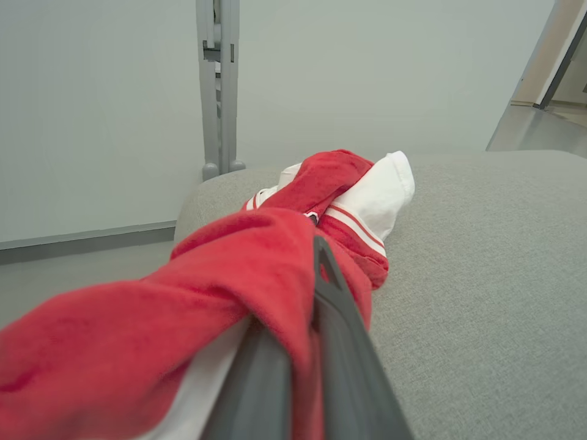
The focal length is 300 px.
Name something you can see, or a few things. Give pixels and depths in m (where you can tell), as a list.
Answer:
- jersey [344, 201]: 0.280 m
- shorts [167, 324]

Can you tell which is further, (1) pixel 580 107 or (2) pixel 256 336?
(1) pixel 580 107

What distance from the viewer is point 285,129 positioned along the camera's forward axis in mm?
770

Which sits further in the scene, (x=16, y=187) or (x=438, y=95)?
(x=438, y=95)

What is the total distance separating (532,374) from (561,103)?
4.341 metres

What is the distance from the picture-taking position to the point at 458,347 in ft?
0.836

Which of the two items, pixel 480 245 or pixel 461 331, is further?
pixel 480 245

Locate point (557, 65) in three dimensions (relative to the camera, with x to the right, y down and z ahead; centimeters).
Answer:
(268.0, -157.0, 290.9)

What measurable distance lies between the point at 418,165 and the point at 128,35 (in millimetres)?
585

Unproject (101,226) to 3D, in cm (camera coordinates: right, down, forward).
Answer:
(-46.8, 1.6, 72.9)

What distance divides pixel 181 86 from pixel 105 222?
37.6 cm

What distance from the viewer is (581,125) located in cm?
303.4

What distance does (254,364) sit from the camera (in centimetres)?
6.1

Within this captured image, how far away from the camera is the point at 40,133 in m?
0.571

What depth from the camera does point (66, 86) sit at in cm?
54.5

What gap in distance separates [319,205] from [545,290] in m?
0.271

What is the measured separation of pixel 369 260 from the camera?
26.8 cm

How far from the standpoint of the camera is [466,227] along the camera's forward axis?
0.394 m
